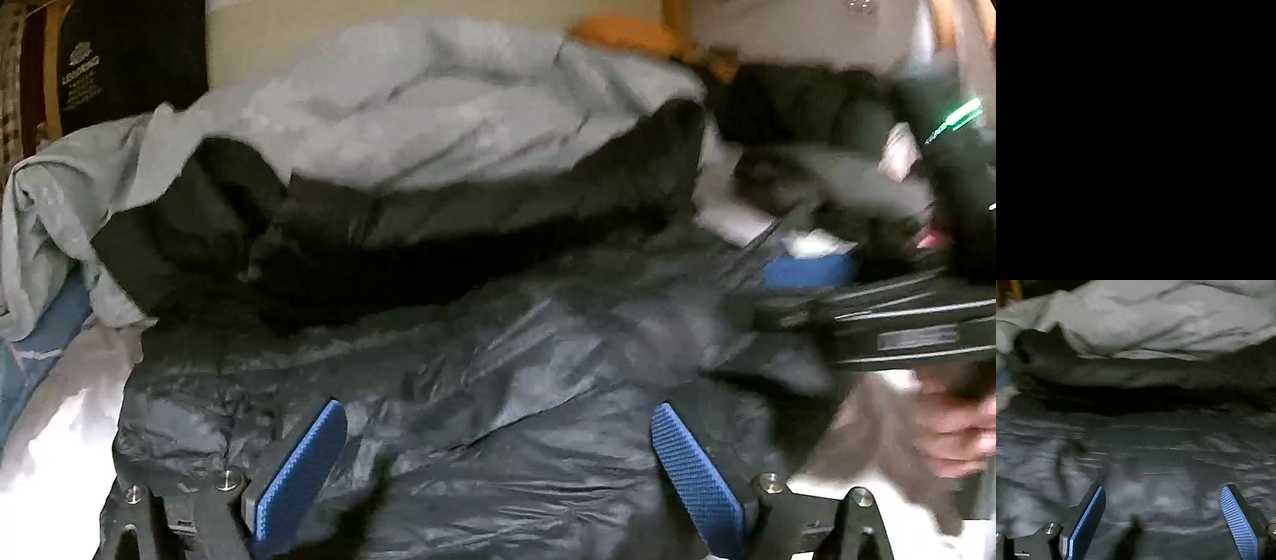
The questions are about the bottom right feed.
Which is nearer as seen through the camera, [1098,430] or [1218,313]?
[1098,430]

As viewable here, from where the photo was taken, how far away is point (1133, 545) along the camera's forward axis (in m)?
0.131

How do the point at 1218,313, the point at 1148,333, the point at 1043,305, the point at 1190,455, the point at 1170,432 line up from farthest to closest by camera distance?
the point at 1043,305 > the point at 1148,333 > the point at 1218,313 > the point at 1170,432 > the point at 1190,455

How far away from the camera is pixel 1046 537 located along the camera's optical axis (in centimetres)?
6.6

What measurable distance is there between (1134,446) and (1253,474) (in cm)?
12.8

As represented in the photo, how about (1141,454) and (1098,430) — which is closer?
(1141,454)

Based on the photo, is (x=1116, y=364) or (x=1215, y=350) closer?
(x=1116, y=364)

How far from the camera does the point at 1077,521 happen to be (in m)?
0.077

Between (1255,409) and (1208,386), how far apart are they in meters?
0.069

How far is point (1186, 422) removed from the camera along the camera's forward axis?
247 mm

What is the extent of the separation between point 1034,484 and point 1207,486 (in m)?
0.179

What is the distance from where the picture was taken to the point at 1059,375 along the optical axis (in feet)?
0.932

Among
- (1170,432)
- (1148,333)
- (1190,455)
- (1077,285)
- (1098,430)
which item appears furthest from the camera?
(1077,285)

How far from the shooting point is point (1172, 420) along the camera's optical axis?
0.256 m

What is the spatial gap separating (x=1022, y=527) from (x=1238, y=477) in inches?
8.20

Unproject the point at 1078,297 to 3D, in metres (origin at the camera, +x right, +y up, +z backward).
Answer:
(-0.205, 0.407, -0.581)

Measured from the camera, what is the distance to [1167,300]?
422 mm

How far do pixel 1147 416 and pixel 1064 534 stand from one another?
0.710 feet

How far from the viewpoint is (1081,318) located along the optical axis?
533 mm

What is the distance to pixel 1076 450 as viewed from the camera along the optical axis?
0.242 meters

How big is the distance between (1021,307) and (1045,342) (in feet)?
1.616

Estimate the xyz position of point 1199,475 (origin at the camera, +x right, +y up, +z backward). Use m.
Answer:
(0.057, -0.050, -0.174)

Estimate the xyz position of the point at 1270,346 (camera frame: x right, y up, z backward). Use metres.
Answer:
(0.179, 0.105, -0.223)
